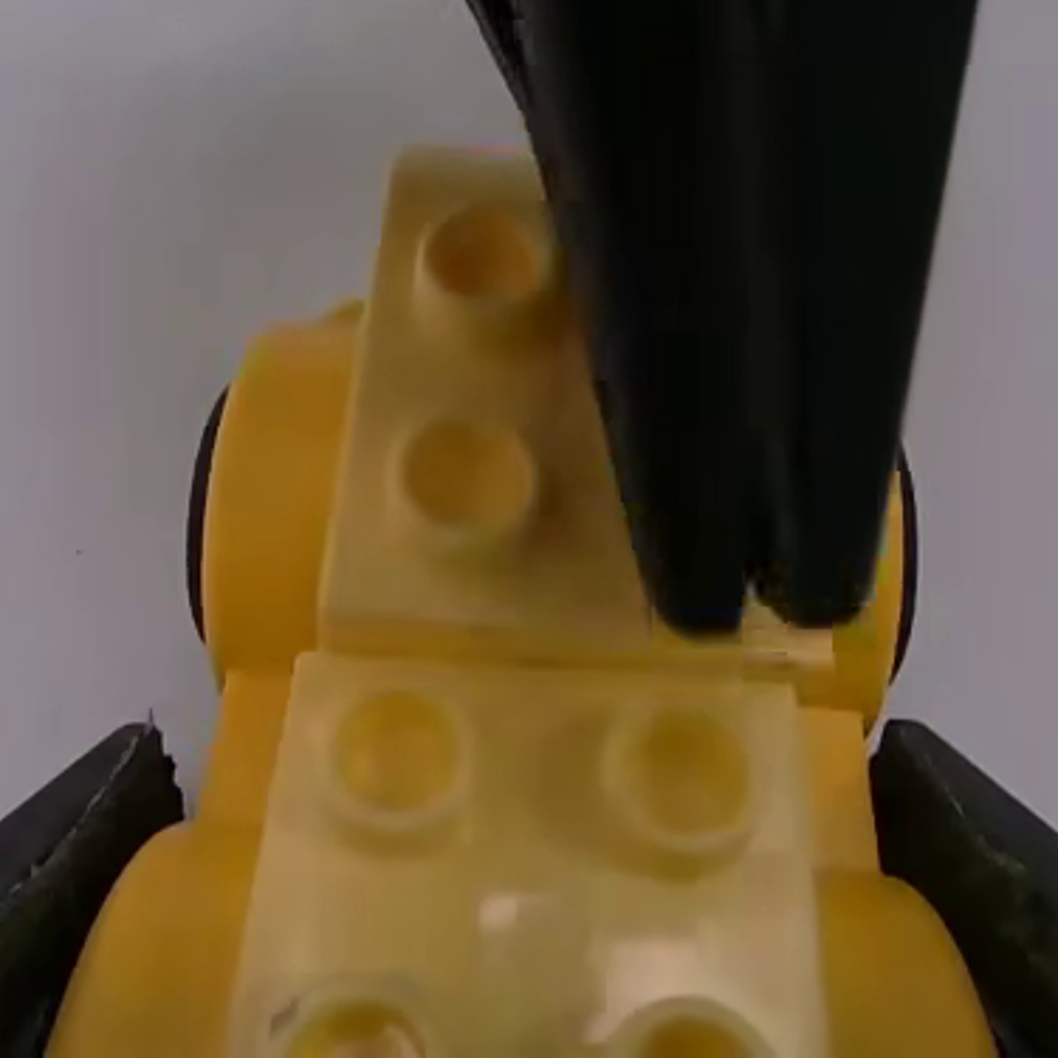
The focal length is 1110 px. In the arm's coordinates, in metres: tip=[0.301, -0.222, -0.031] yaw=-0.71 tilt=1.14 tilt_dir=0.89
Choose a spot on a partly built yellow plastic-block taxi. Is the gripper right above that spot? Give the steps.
Partly built yellow plastic-block taxi: pixel (543, 946)
Going straight down, the gripper lands at: (501, 791)
Offset right in the image ≈ 0.004 m
Offset up in the image ≈ -0.018 m
Image right, in the arm's axes = (cos(yaw), sin(yaw)) = (cos(-0.71), sin(-0.71)) = (0.758, -0.652)
Image up, in the arm's axes = (-sin(yaw), cos(yaw)) = (0.652, 0.758)
Move = offset right × image right + offset up × image up = 0.004 × (0.758, -0.652) + (-0.018) × (0.652, 0.758) = (-0.009, -0.016) m
New position = tip + move = (0.301, -0.222) + (-0.009, -0.016) = (0.292, -0.238) m
Length of the move = √((-0.009)² + (-0.016)²) = 0.018 m
Lined up (within 0.02 m)? 0.018 < 0.02, so yes
